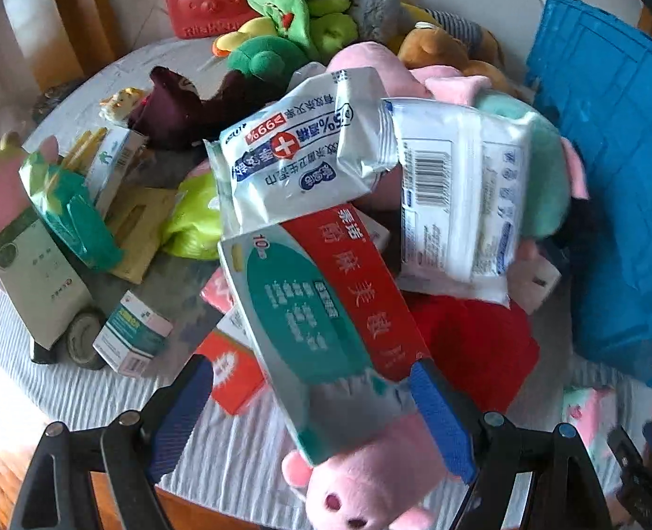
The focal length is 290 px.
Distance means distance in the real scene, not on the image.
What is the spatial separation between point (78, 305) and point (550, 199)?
0.365 m

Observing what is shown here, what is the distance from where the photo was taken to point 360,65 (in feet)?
0.508

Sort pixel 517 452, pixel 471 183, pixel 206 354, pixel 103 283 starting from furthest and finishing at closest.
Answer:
pixel 103 283
pixel 206 354
pixel 471 183
pixel 517 452

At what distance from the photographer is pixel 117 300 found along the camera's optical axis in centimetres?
22.0

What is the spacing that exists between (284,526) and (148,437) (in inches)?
6.91

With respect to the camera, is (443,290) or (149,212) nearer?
(443,290)

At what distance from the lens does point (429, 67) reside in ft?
0.828

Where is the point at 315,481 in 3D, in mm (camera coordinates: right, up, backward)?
(-3, -94, -101)

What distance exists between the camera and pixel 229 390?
13.3 cm

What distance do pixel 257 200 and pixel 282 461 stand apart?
0.179 m

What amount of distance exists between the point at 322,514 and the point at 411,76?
243 mm

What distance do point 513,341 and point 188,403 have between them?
6.89 inches

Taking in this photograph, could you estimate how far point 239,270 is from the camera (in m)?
0.115

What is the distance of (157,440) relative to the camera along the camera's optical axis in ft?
0.190

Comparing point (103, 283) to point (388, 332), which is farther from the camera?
point (103, 283)

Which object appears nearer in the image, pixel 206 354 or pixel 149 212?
pixel 206 354

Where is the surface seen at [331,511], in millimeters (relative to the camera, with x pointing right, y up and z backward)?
(4, -101, -87)

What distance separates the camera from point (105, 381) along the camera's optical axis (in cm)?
18.5

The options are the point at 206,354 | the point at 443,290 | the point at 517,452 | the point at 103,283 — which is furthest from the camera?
the point at 103,283

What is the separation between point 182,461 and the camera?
16.5 centimetres

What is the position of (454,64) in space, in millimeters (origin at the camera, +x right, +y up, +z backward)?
(155, 238, -257)

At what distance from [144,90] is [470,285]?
60.3 cm

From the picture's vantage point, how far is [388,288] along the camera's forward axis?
126mm
